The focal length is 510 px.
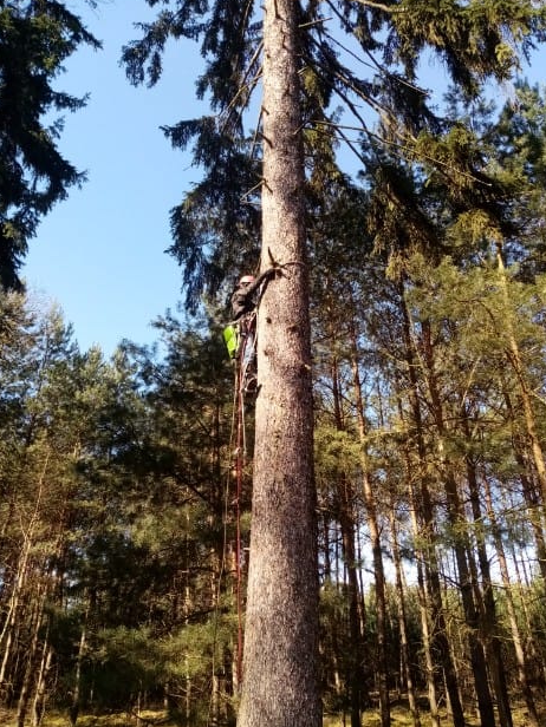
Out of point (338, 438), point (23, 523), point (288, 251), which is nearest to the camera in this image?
point (288, 251)

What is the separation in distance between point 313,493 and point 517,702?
27.4m

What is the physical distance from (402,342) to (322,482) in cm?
333

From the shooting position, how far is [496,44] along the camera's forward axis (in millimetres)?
4890

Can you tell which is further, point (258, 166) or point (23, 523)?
point (23, 523)

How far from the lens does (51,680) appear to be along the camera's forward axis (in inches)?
873

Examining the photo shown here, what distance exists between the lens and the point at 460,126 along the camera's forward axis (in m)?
5.72

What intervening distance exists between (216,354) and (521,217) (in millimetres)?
7985

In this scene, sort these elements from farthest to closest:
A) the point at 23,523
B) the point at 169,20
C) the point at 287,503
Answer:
1. the point at 23,523
2. the point at 169,20
3. the point at 287,503

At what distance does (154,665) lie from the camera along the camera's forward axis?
7.54 meters

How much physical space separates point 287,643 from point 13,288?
29.3 ft

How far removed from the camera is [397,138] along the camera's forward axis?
19.7 ft

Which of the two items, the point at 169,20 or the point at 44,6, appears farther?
the point at 44,6

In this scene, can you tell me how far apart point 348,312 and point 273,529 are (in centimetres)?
841

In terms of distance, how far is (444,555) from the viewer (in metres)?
7.72

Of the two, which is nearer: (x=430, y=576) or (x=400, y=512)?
(x=430, y=576)

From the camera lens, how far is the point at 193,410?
394 inches

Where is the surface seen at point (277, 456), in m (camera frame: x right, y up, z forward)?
(0.03, -0.59, 3.26)

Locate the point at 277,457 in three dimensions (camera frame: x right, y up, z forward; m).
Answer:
(0.03, -0.59, 3.26)

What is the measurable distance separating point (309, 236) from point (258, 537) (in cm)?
837

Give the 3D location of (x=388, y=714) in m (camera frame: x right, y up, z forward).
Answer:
(2.42, -7.38, 10.82)

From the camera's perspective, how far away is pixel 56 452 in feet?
50.7

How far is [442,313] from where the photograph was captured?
23.0 feet
